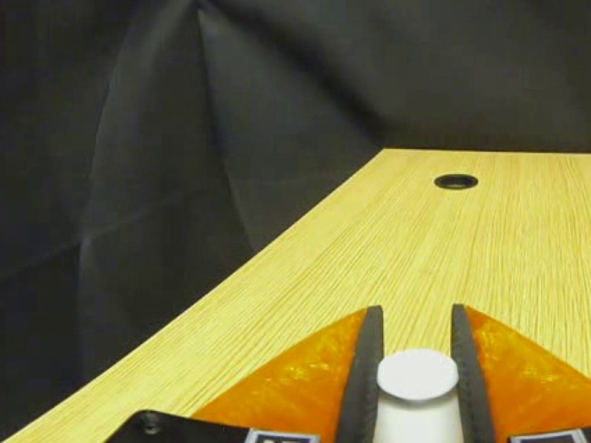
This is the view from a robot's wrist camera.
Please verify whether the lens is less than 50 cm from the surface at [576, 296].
Yes
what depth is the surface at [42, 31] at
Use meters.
0.408 m
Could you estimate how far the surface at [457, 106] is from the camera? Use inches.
23.3 in
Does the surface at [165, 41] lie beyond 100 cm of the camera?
No
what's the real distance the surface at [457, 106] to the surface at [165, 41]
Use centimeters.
43.9 cm
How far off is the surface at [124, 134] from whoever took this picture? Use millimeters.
549 mm
